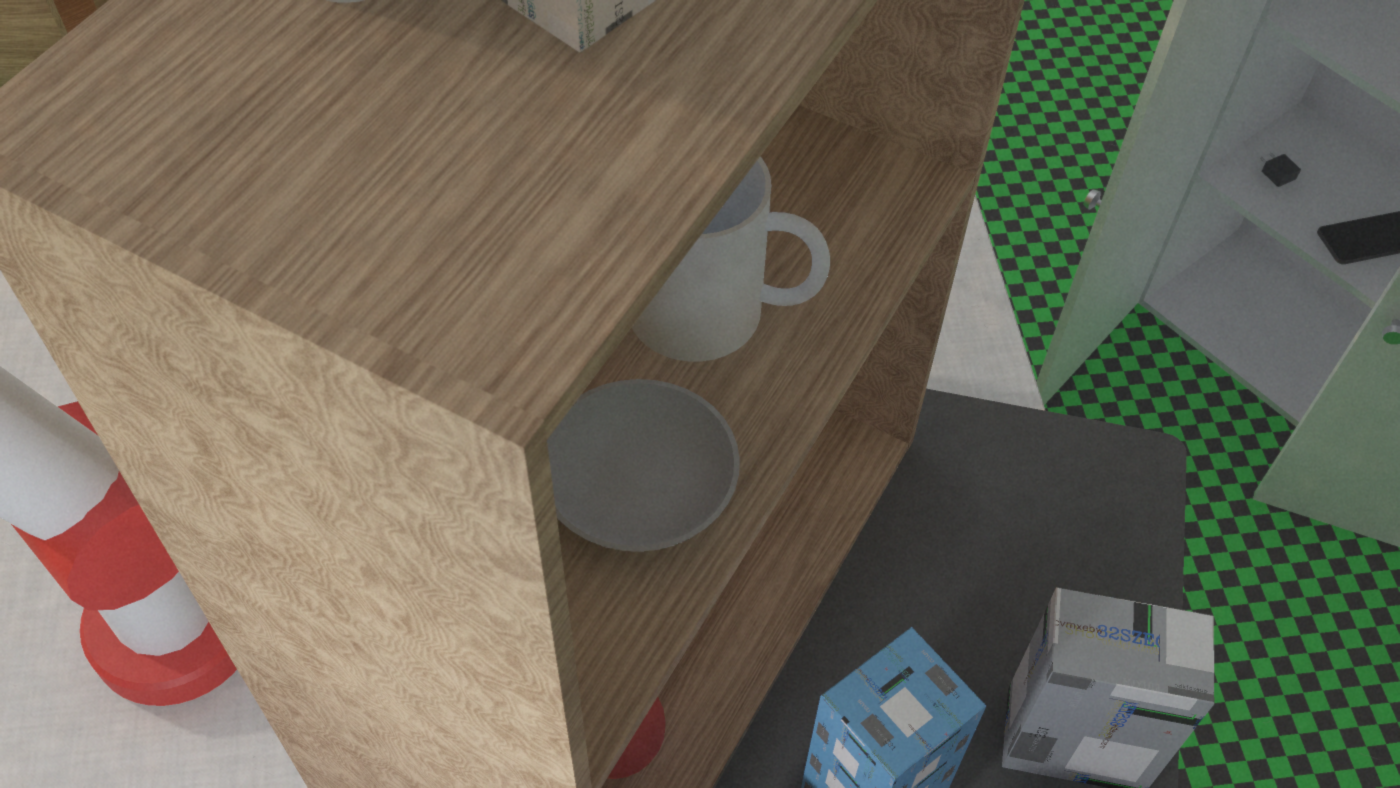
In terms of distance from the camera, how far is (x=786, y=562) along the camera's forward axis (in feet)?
3.624

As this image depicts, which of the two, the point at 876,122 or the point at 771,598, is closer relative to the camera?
the point at 876,122

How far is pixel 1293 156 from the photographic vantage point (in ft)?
7.055

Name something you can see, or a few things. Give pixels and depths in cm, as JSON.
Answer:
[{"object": "box", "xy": [1108, 690], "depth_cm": 89.4}]

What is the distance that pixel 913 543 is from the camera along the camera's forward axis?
112.9 centimetres

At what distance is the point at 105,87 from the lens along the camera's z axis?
0.496 meters

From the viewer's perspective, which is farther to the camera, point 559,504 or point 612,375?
point 612,375

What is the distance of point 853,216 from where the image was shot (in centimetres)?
89.1

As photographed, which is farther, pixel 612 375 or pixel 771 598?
pixel 771 598

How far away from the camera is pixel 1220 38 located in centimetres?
178.7

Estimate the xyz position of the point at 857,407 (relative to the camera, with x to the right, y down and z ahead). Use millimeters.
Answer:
(130, 11, 1170)

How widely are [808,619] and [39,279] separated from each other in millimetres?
685

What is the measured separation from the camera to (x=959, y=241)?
966 mm

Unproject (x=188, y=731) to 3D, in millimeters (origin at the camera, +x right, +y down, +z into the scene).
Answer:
(-371, 245, 1030)

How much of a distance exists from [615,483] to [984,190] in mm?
1884

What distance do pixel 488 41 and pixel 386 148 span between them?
62 millimetres

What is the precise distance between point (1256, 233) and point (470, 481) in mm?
2259

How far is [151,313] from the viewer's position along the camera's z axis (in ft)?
1.578
